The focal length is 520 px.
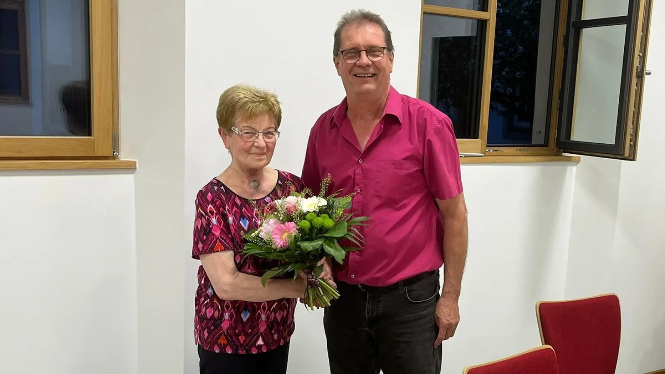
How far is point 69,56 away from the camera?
2430 mm

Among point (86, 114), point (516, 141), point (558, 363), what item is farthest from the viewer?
point (516, 141)

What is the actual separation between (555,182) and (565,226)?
319mm

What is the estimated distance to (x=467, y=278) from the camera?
3211mm

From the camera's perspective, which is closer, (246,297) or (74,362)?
(246,297)

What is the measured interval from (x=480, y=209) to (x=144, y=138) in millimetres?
1952

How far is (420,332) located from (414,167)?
571 millimetres

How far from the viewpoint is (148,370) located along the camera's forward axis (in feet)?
8.15

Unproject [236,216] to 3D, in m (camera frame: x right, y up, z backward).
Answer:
(-0.31, -0.09, -1.67)

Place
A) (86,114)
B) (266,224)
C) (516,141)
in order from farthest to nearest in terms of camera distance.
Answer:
1. (516,141)
2. (86,114)
3. (266,224)

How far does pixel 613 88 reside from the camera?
3207mm

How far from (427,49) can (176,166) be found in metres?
1.73

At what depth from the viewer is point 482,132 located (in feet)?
10.9

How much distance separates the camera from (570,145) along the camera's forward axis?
3.39m

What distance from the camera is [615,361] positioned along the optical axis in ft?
7.26

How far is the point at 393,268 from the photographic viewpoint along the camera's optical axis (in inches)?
70.4

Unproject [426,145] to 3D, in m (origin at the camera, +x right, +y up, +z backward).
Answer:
(0.32, 0.14, -1.78)

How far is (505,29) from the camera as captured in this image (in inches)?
136

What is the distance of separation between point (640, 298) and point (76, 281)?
3.60m

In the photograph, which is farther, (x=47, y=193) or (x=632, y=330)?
(x=632, y=330)

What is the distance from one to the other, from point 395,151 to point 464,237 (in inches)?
15.8

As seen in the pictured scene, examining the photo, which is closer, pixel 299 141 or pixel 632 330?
pixel 299 141

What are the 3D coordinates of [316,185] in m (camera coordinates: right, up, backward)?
(-0.06, 0.00, -2.04)
